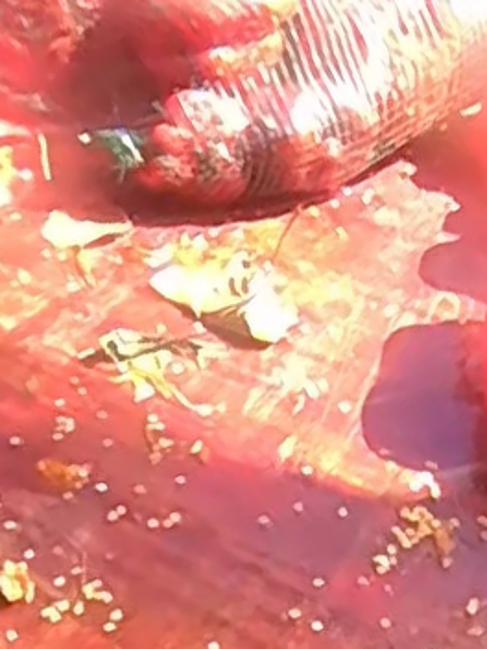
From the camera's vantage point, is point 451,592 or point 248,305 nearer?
point 451,592

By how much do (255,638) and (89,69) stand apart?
0.351 metres

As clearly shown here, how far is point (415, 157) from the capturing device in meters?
0.681

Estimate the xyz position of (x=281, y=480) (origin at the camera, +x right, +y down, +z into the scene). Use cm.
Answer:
(1.8, 7.0, 48.8)

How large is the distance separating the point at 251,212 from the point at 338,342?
4.88 inches

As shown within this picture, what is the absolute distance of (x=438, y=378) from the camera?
0.530 m

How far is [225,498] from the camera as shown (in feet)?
1.587

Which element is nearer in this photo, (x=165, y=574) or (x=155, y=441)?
(x=165, y=574)

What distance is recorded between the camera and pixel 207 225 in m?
0.639

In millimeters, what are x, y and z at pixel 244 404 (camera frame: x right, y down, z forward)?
(1, 39, 528)

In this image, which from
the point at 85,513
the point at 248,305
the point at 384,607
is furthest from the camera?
the point at 248,305

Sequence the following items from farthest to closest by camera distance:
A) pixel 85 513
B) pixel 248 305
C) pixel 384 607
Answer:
1. pixel 248 305
2. pixel 85 513
3. pixel 384 607

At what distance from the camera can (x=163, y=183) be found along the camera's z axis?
0.633 m

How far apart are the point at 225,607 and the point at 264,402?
0.116 meters

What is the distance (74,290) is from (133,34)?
0.150m

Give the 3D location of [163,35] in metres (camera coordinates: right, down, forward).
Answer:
(-0.044, -0.160, 0.601)

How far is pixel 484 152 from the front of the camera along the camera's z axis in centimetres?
64.1

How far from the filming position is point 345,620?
432 millimetres

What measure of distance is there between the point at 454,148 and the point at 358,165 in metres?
0.071

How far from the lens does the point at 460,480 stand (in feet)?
1.590

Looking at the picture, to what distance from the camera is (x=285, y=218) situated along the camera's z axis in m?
0.647

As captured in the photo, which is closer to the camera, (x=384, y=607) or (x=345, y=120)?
(x=384, y=607)
